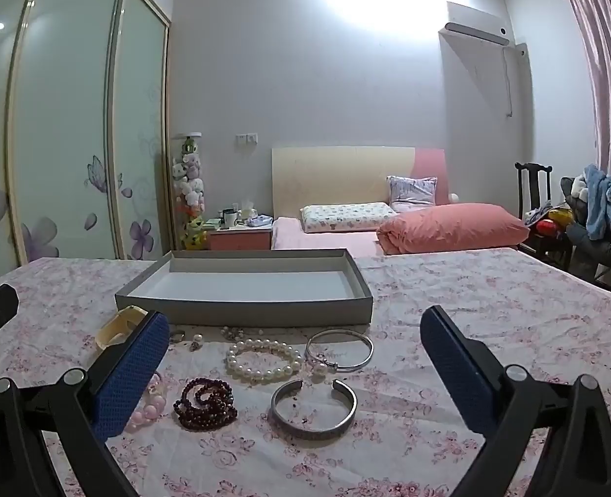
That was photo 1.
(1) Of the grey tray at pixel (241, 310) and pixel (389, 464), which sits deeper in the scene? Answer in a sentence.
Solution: Of the grey tray at pixel (241, 310) and pixel (389, 464), the one farther from the camera is the grey tray at pixel (241, 310).
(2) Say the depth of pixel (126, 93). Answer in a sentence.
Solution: From where the picture was taken, pixel (126, 93) is about 148 cm away.
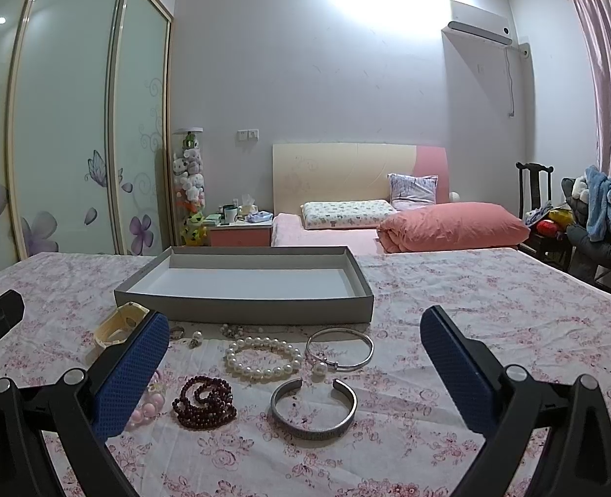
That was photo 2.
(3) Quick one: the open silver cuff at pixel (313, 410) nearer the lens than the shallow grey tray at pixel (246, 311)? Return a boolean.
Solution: True
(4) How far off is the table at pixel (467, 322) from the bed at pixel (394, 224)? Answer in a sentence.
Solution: Measured point to point, the bed at pixel (394, 224) and the table at pixel (467, 322) are 115 cm apart.
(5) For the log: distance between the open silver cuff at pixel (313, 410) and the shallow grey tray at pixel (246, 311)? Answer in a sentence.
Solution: The vector from the open silver cuff at pixel (313, 410) to the shallow grey tray at pixel (246, 311) has a length of 15 cm.
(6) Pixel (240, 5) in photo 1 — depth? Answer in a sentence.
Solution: Seen from the camera, pixel (240, 5) in photo 1 lies at a depth of 192 cm.
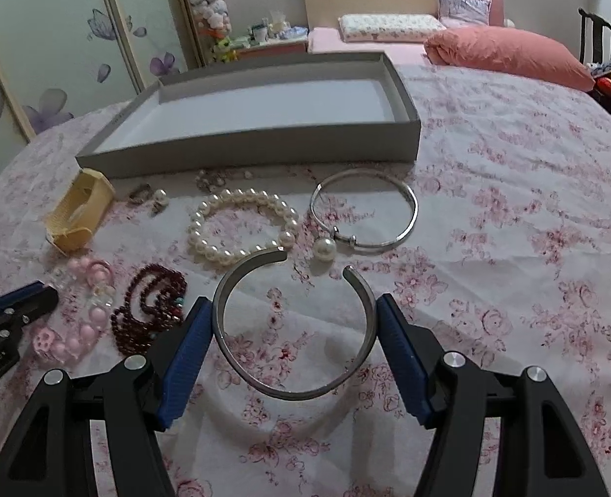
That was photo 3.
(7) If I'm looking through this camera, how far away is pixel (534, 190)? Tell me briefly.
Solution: Pixel (534, 190) has a depth from the camera of 18 cm.
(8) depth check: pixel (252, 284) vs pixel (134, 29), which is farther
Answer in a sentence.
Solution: Of pixel (252, 284) and pixel (134, 29), the one farther from the camera is pixel (134, 29).
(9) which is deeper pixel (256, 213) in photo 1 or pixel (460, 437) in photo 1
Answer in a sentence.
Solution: Of the two, pixel (256, 213) in photo 1 and pixel (460, 437) in photo 1, the farther is pixel (256, 213) in photo 1.
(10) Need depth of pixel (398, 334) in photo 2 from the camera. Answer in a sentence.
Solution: From the lens, pixel (398, 334) in photo 2 is about 32 cm away.
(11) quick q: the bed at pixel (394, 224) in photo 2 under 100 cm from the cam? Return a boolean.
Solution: False
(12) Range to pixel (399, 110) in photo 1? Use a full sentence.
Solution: The distance from the camera to pixel (399, 110) in photo 1 comes out to 224 cm.
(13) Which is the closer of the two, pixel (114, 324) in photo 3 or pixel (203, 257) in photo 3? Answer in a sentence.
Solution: From the camera's viewpoint, the closer of pixel (114, 324) in photo 3 and pixel (203, 257) in photo 3 is pixel (114, 324) in photo 3.
